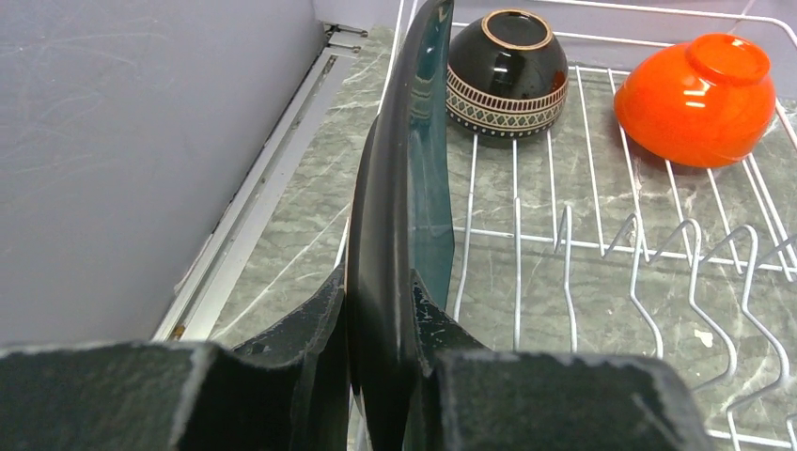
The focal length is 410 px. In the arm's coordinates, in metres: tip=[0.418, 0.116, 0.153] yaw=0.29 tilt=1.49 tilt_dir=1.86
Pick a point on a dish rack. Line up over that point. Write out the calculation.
Dish rack: pixel (751, 253)
Going straight down, the gripper lands at: (386, 373)
Gap right in the image ~ 0.271 m
Gap up in the image ~ 0.086 m
Image right, in the arm's axes = (cos(yaw), sin(yaw)) = (cos(0.29), sin(0.29)) = (0.958, 0.286)
Image up, in the arm's axes = (-sin(yaw), cos(yaw)) = (-0.286, 0.958)
Move = gap right * image right + gap up * image up = 0.271 * (0.958, 0.286) + 0.086 * (-0.286, 0.958) = (0.235, 0.160) m
Goal = tip + move = (0.418, 0.116) + (0.235, 0.160) = (0.653, 0.276) m
Distance to move = sqrt(0.235**2 + 0.160**2) = 0.284 m
Already lined up (within 0.02 m)? 0.284 >= 0.02, so no
